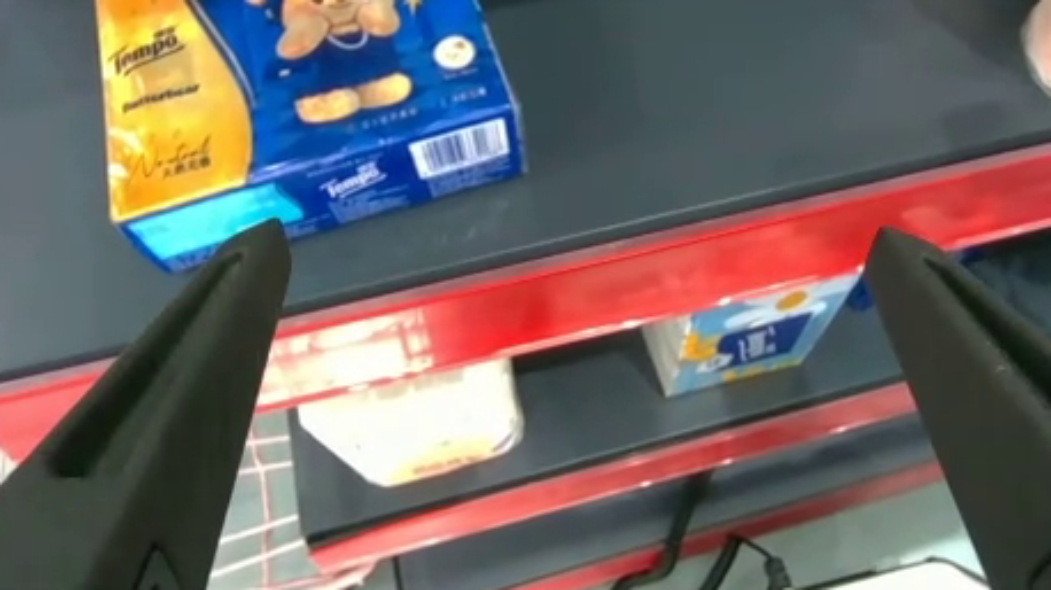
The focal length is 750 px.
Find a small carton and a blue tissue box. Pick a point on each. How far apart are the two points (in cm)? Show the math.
Small carton: at (746, 340), depth: about 62.3 cm
Blue tissue box: at (308, 65), depth: about 29.9 cm
Gap across the image: about 30.5 cm
Depth gap = 62.3 - 29.9 = 32.4 cm
Straight-line distance = sqrt(gap across the image^2 + depth gap^2) = sqrt(30.5^2 + 32.4^2) = 44.5 cm
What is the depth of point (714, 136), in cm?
33.4
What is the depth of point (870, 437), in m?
1.076
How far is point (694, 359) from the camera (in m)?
0.631
